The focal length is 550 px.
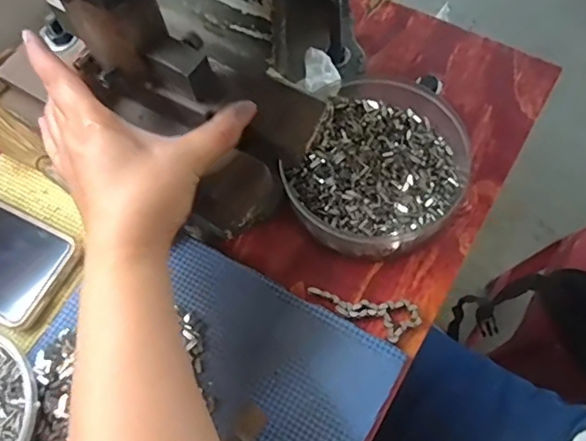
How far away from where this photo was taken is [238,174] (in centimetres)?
35.2

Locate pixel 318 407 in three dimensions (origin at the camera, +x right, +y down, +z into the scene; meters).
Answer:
(0.017, 0.126, 0.369)

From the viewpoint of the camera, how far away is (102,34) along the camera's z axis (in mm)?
308

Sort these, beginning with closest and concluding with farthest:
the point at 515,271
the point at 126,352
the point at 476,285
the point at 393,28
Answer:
the point at 126,352 < the point at 393,28 < the point at 515,271 < the point at 476,285

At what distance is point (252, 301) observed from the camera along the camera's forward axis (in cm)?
39.7

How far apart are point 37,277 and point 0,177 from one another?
0.355ft

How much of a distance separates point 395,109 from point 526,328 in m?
0.410

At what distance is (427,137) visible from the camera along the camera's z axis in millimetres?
436

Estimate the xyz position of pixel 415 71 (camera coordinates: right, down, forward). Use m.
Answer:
(0.109, -0.132, 0.488)

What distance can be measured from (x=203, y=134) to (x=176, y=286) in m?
0.129

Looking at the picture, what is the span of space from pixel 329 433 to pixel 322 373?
0.039 metres

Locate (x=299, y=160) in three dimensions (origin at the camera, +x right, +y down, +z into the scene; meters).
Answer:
(0.004, -0.042, 0.383)

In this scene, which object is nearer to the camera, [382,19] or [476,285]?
[382,19]

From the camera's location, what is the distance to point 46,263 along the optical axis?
408 millimetres

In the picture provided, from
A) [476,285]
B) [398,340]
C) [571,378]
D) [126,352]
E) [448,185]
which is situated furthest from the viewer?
[476,285]

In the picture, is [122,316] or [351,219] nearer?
[122,316]

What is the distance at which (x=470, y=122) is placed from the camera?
18.37 inches

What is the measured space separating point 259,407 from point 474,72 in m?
0.333

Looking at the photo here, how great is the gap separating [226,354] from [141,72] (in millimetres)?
193

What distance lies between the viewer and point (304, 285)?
409mm

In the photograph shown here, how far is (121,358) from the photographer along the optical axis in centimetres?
27.0

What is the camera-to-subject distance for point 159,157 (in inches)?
12.44

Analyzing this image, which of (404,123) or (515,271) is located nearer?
(404,123)
